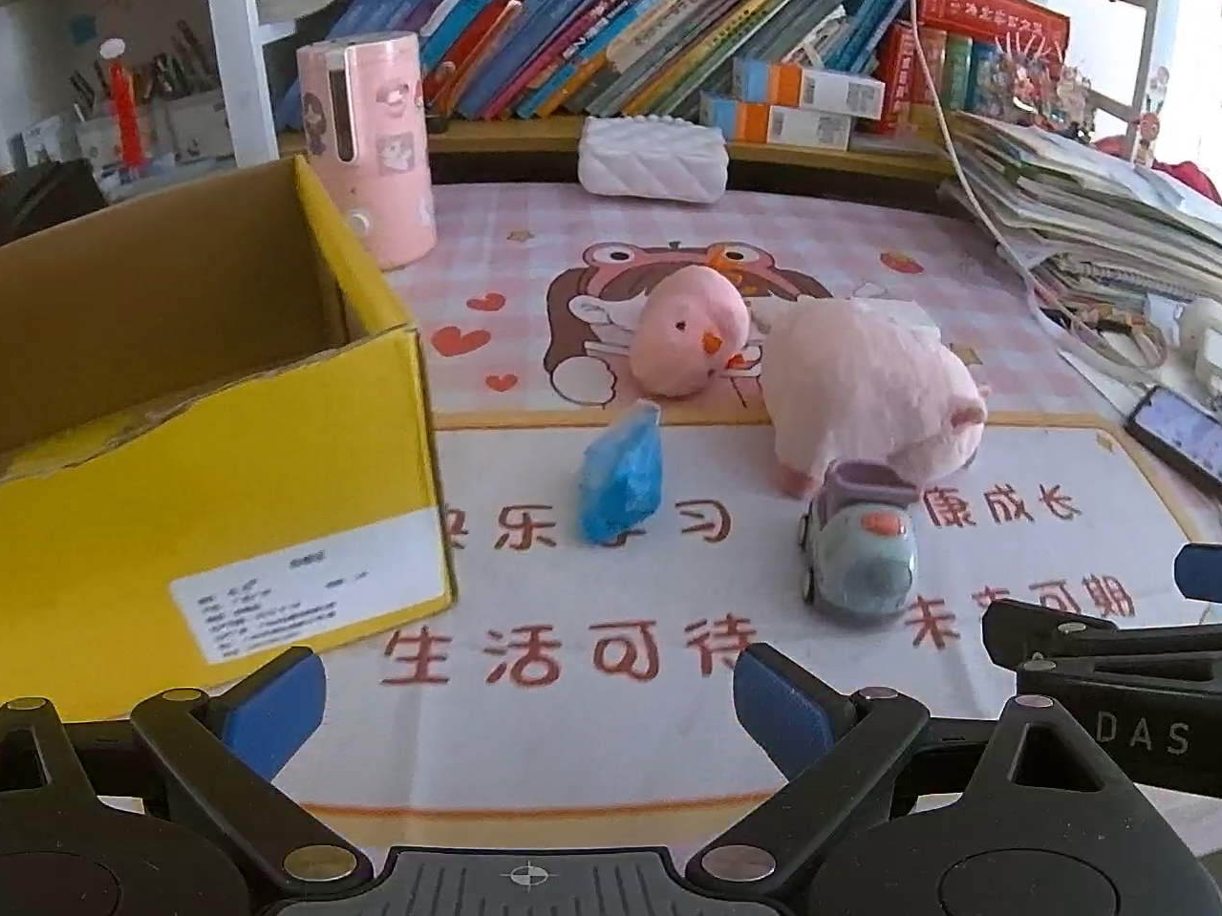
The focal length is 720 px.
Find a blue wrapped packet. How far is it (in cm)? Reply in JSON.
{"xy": [622, 476], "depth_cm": 26.5}
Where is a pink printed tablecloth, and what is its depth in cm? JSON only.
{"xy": [625, 741], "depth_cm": 21.5}
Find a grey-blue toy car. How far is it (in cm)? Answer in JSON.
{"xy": [857, 549], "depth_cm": 22.9}
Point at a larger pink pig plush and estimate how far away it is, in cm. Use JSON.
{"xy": [863, 394], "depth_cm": 26.3}
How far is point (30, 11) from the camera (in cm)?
60.5
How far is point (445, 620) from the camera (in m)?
0.253
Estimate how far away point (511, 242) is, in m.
0.503
